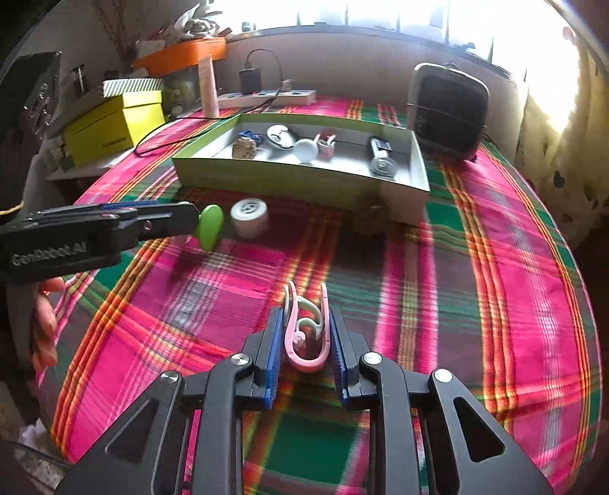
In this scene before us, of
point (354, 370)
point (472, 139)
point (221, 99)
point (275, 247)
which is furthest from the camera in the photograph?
point (221, 99)

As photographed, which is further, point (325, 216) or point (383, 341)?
point (325, 216)

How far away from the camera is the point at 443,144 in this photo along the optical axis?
0.855ft

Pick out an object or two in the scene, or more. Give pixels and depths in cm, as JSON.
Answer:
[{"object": "plaid cloth", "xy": [495, 305], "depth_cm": 12.5}, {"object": "pink clip", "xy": [305, 335], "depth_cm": 10.7}]

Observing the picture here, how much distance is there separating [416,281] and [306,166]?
11.5 cm

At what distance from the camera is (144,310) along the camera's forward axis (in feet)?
0.432

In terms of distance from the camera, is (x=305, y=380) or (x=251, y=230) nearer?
(x=305, y=380)

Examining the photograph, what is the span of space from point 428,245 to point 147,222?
18.7 centimetres

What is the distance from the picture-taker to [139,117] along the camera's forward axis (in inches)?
13.94

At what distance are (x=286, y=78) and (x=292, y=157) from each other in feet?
1.647

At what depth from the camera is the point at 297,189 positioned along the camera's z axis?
0.188 meters

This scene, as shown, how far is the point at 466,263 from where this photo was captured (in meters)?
0.151

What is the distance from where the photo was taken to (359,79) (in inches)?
19.47

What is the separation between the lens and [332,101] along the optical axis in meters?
0.462

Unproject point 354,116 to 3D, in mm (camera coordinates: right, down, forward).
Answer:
(99, -262, 378)

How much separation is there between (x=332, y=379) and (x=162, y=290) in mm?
126

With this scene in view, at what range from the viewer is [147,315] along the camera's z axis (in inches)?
5.09

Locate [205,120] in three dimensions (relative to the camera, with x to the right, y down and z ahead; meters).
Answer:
(-0.204, -0.285, 0.404)
